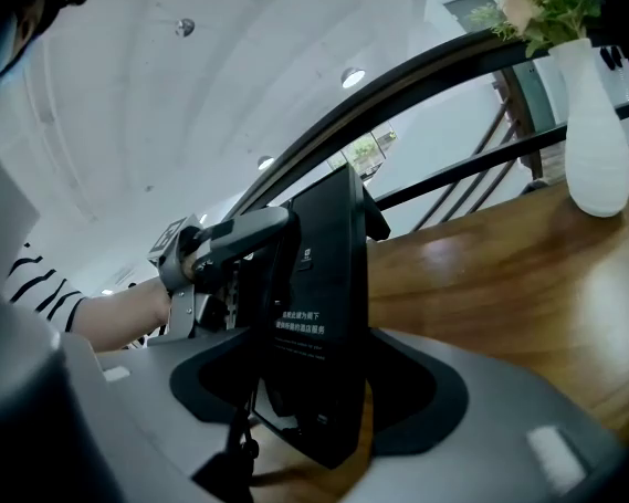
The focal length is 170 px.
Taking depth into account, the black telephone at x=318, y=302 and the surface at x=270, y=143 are 672 cm apart.
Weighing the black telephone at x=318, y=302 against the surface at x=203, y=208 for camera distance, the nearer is the black telephone at x=318, y=302.
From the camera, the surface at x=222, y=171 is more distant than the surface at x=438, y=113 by 375 cm.
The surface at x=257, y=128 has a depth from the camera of 456 cm.
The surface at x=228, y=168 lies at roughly 499 cm from the camera.
